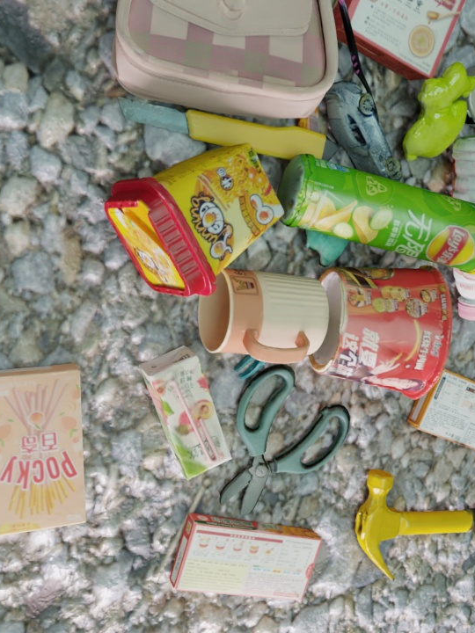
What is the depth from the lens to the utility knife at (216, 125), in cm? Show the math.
Edges: (122, 112), (338, 149)
Real size across the line of sight ≈ 20.7 cm
Size in the image = sqrt((338 - 122)^2 + (149 - 112)^2) = 219 px
Focal length ≈ 810 px
Distance from the camera = focal length * real size / size in the image = 810 * 20.7 / 219 = 76.6 cm
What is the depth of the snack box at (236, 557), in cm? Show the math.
Edges: (176, 550), (313, 569)
Real size across the line of sight ≈ 14.9 cm
Size in the image = sqrt((313 - 176)^2 + (569 - 550)^2) = 138 px
Distance from the camera = focal length * real size / size in the image = 810 * 14.9 / 138 = 87.5 cm
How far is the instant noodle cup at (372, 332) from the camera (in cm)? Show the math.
Edges: (308, 356), (447, 355)
Real size across the line of sight ≈ 14.0 cm
Size in the image = sqrt((447 - 308)^2 + (356 - 355)^2) = 139 px
Distance from the camera = focal length * real size / size in the image = 810 * 14.0 / 139 = 81.6 cm
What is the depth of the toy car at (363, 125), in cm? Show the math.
Edges: (341, 81), (380, 176)
Real size across the line of sight ≈ 10.3 cm
Size in the image = sqrt((380 - 341)^2 + (176 - 81)^2) = 103 px
Distance from the camera = focal length * real size / size in the image = 810 * 10.3 / 103 = 81.0 cm
